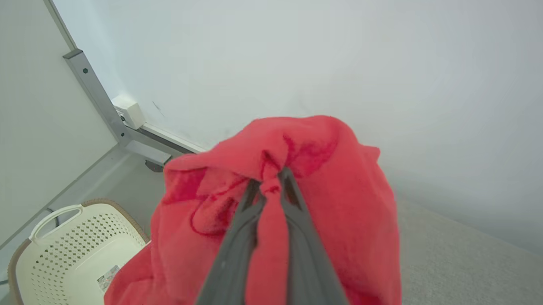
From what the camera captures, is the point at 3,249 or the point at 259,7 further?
the point at 3,249

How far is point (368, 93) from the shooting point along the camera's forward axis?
1.312 ft

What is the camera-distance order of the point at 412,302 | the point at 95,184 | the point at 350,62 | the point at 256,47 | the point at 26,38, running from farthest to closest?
the point at 95,184, the point at 26,38, the point at 256,47, the point at 350,62, the point at 412,302

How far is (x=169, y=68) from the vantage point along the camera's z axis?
0.552m

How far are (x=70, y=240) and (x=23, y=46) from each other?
1.512ft

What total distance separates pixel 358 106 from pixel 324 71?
8.2 centimetres

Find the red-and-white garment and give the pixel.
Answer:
(341,212)

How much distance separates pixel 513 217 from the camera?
41.5 centimetres

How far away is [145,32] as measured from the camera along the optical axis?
516mm

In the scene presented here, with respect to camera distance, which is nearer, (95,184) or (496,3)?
(496,3)

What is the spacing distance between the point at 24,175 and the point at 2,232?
15.4 cm

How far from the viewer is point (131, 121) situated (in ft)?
2.479

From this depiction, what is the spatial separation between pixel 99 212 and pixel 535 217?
904 mm

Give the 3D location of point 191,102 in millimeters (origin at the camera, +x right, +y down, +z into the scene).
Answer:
(-194, -121, 592)

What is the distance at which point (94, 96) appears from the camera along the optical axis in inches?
27.40

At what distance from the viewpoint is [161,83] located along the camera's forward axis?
594 millimetres

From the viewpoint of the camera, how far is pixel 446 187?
43.8 centimetres

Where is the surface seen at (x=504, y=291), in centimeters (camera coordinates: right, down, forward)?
(27.9, 16.5, 26.7)
